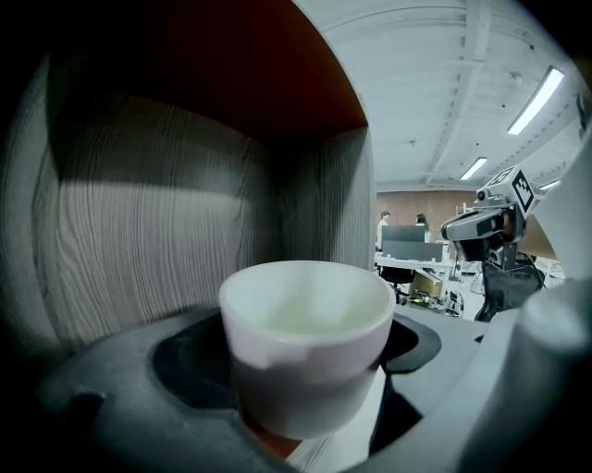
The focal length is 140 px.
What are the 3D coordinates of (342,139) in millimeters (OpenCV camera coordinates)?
(52, -119, 146)

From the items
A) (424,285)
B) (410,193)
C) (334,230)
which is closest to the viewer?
(334,230)

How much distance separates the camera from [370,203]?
0.450 feet

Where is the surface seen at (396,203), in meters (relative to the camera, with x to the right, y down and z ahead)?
(3.150, -1.082, 4.000)

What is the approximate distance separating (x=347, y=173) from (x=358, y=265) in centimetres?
10.6

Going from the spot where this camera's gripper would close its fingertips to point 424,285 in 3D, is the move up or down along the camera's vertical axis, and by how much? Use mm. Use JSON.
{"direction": "down", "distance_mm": 664}

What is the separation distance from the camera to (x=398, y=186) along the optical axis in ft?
12.861

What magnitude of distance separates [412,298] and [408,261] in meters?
0.479

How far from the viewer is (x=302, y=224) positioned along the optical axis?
0.188 metres

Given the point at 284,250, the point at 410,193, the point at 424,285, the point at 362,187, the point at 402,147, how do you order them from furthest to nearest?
the point at 410,193 → the point at 402,147 → the point at 424,285 → the point at 284,250 → the point at 362,187

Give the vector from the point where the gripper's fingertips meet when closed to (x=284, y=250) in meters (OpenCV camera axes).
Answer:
(-0.032, -0.032, 0.100)

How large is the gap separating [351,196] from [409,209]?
16.497 ft

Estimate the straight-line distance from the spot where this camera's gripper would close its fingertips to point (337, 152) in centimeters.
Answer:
16.5

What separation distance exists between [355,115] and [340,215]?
0.363 ft

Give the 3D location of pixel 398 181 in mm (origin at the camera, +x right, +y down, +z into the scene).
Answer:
(3197, -1803, 3848)

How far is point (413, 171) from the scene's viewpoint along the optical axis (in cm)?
299.1

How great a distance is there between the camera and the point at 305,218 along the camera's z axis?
185 mm

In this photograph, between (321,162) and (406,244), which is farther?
(406,244)

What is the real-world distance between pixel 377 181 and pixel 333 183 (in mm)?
5110

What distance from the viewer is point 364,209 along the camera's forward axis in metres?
0.140

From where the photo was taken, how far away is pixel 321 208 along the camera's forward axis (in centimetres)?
17.1

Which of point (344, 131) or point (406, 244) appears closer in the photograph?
point (344, 131)

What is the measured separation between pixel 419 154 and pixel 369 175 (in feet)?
12.160

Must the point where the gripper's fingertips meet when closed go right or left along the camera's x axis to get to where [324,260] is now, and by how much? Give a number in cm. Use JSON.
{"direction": "right", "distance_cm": 2.2}

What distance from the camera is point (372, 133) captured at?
77.32 inches

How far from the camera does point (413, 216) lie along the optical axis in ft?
12.091

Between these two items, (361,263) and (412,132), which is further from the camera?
(412,132)
